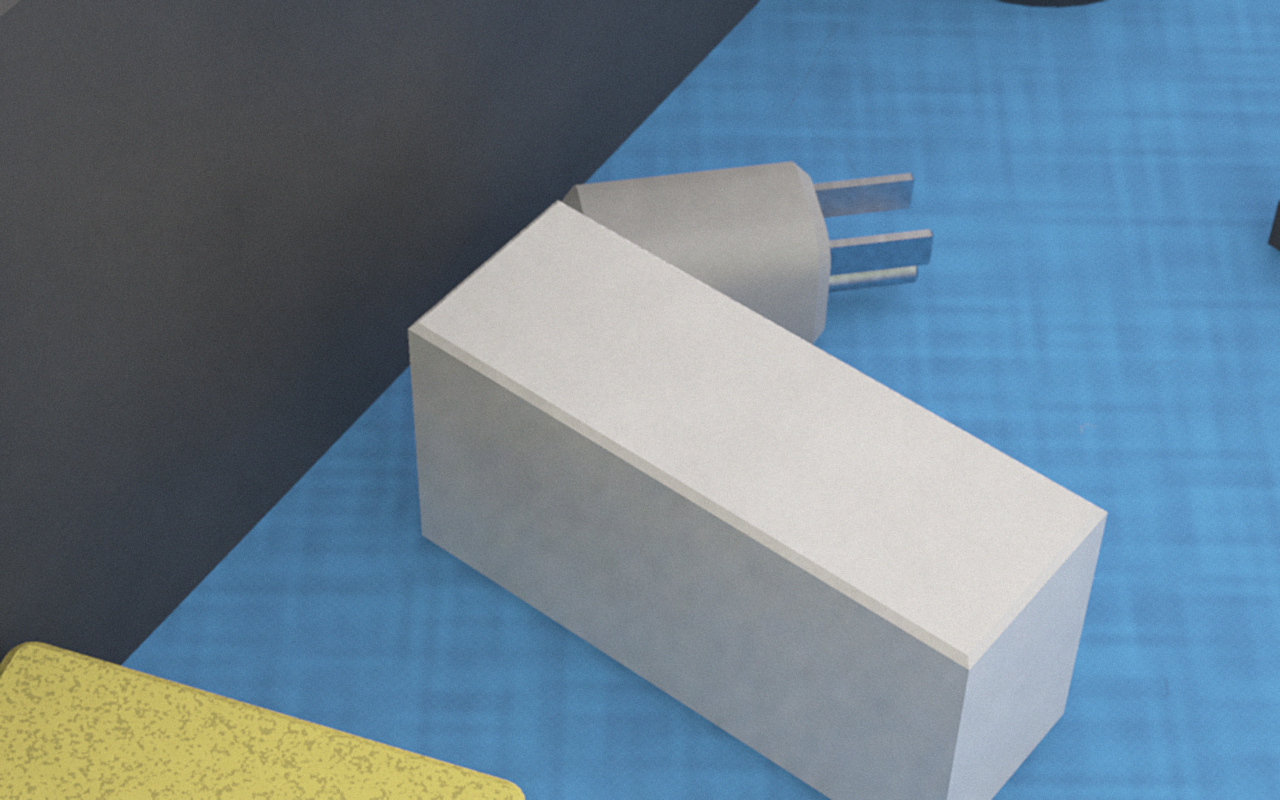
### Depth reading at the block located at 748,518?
roughly 361 millimetres

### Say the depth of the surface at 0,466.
roughly 352 millimetres

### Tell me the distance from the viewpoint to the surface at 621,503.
roughly 376 millimetres

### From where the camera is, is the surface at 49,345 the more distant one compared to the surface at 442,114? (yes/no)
no

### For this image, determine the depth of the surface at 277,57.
roughly 368 millimetres

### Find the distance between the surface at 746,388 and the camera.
roughly 376 millimetres

